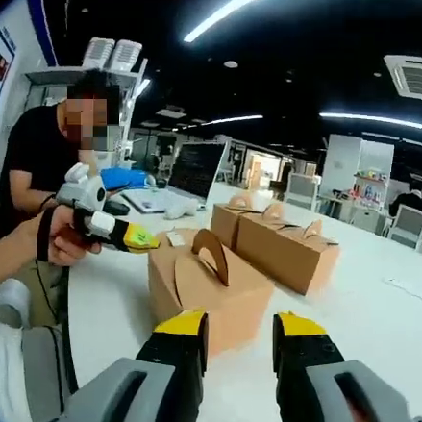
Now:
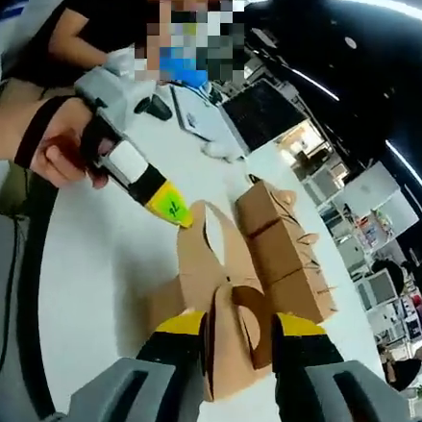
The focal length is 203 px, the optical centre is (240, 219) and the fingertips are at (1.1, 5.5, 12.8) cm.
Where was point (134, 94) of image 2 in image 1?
[92, 187]
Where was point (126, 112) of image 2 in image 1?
[92, 198]
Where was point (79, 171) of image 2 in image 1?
[80, 249]
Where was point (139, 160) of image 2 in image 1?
[109, 218]
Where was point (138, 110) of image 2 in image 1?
[100, 196]
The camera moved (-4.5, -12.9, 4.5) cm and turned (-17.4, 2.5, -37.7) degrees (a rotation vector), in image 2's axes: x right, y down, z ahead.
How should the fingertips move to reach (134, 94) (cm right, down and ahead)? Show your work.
Match in image 1: (92, 187)
Lens distortion: too large to triangulate
Depth by eye ≈ 14.0 cm
Right of the camera ≈ -9.7 cm
Down from the camera ≈ -11.4 cm
Offset = (right, down, depth) - fingertips = (-9.7, -11.4, 14.0) - (1.1, 5.5, 12.8) = (-10.8, -16.9, 1.2) cm
Would the fingertips close on that exact spot? no
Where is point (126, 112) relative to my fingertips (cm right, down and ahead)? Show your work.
Match in image 1: (92, 198)
Lens distortion: too large to triangulate
Depth by eye ≈ 15.0 cm
Right of the camera ≈ -10.8 cm
Down from the camera ≈ -10.1 cm
Offset = (right, down, depth) - fingertips = (-10.8, -10.1, 15.0) - (1.1, 5.5, 12.8) = (-11.9, -15.6, 2.2) cm
Would the fingertips close on that exact spot? no
